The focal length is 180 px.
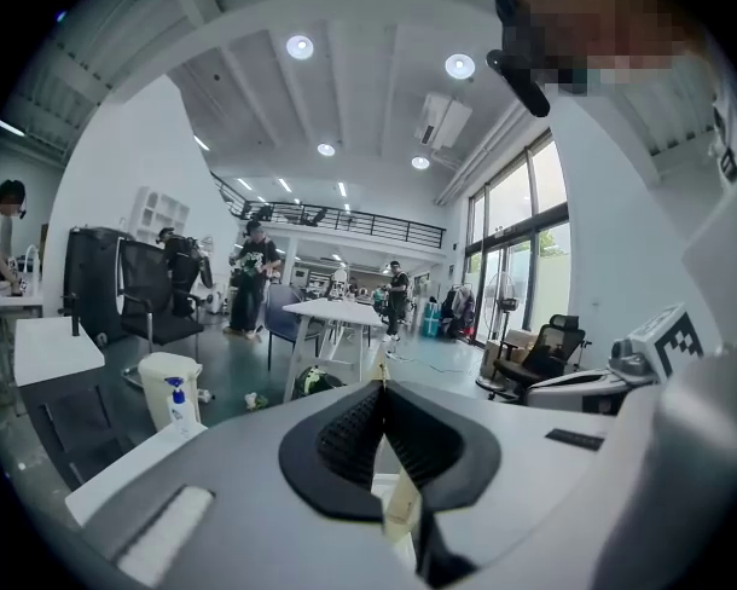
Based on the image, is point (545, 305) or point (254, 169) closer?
point (545, 305)

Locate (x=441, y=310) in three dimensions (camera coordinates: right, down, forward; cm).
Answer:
(191.9, 40.3, 456.6)

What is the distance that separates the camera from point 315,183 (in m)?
5.75

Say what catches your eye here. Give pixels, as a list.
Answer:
- beige pack [400, 505]

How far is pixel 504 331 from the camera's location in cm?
185.2

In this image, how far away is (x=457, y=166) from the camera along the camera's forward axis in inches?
160.77

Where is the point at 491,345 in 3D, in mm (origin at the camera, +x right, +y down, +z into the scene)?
(1768, 738, 2279)

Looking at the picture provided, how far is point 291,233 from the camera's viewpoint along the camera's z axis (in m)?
5.50

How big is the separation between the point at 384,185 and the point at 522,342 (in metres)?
5.70

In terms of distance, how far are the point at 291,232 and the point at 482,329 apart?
608.8 cm

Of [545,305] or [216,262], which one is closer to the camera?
[545,305]

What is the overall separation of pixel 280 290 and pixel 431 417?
6.035 ft

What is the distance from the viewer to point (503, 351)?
78.70 inches

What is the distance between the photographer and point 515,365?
135.2cm

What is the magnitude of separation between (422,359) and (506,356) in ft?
4.29

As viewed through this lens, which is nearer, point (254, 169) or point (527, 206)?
point (527, 206)

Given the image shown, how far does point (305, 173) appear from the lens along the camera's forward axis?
5.39 meters

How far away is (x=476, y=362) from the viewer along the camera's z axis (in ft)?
8.81
